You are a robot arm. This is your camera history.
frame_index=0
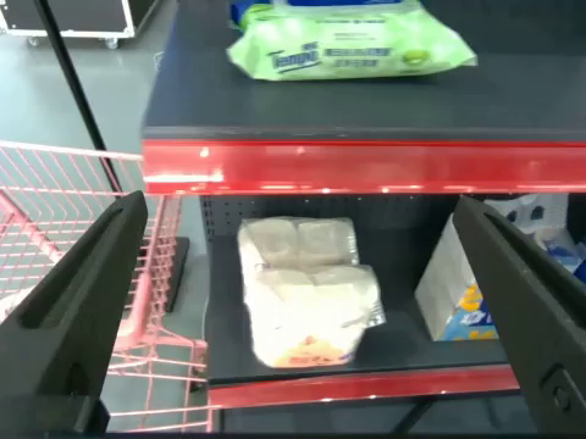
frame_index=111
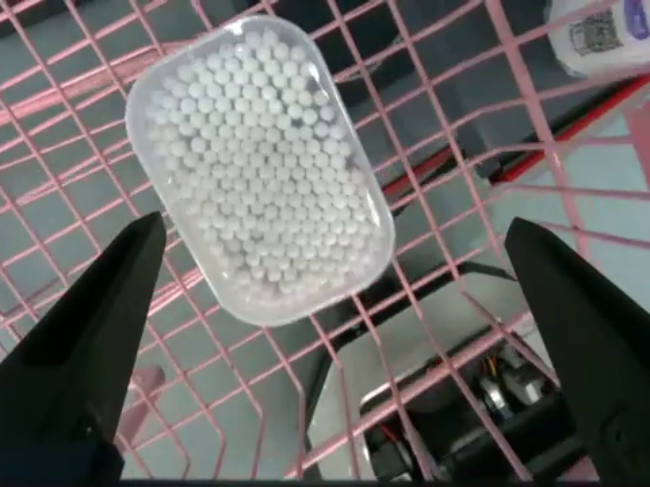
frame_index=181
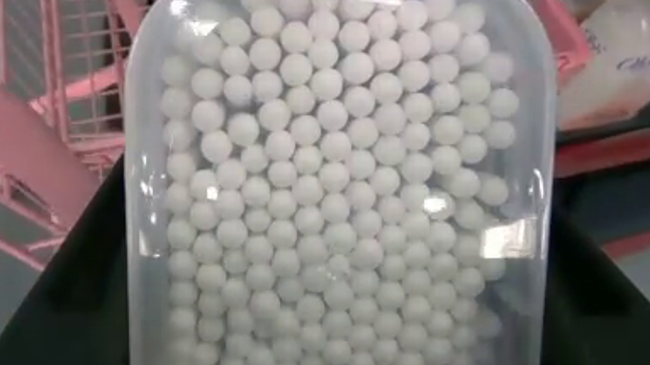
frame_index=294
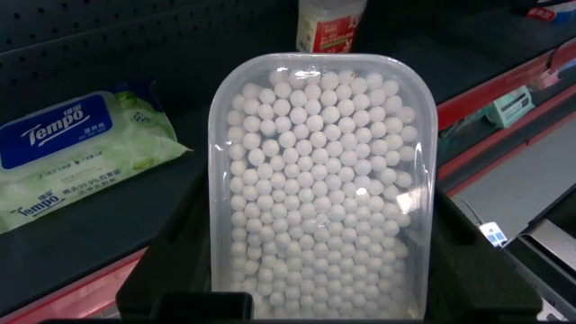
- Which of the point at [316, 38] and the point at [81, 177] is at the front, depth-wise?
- Between the point at [316, 38] and the point at [81, 177], the one that comes first in depth is the point at [81, 177].
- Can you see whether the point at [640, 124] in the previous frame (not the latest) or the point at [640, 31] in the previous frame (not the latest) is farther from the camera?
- Between the point at [640, 124] in the previous frame (not the latest) and the point at [640, 31] in the previous frame (not the latest), the more distant from the lens is the point at [640, 124] in the previous frame (not the latest).
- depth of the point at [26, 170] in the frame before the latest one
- Measured from the camera, the point at [26, 170] in the frame before the latest one is 23.3 centimeters away.
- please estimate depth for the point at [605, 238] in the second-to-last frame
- From the lens, the point at [605, 238] in the second-to-last frame is about 114.2 centimeters away.
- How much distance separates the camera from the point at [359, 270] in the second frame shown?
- From the lens, the point at [359, 270] in the second frame shown is about 14.5 centimeters away.
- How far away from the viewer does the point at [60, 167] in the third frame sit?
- The estimated depth of the point at [60, 167] in the third frame from the camera is 24.3 centimeters.
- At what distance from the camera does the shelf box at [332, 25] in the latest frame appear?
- The shelf box at [332, 25] in the latest frame is at a depth of 39.6 centimeters.
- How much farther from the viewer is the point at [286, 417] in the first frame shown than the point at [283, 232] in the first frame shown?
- How much farther the point at [286, 417] in the first frame shown is than the point at [283, 232] in the first frame shown from the camera: 36.2 centimeters.
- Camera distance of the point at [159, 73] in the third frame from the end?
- Looking through the camera, the point at [159, 73] in the third frame from the end is about 12.1 centimeters away.
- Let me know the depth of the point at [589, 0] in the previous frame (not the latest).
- From the look of it, the point at [589, 0] in the previous frame (not the latest) is 59.3 centimeters from the camera.
